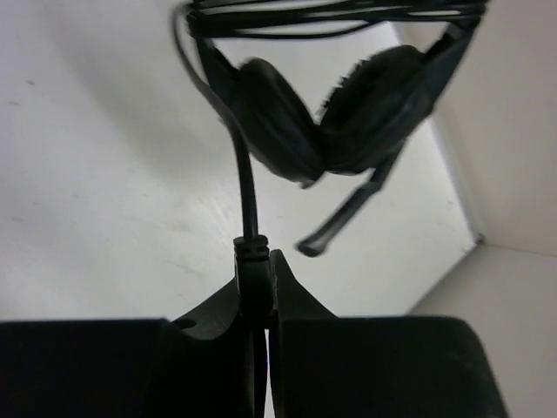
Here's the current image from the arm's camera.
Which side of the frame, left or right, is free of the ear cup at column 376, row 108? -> left
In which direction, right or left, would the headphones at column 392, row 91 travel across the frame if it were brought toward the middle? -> left
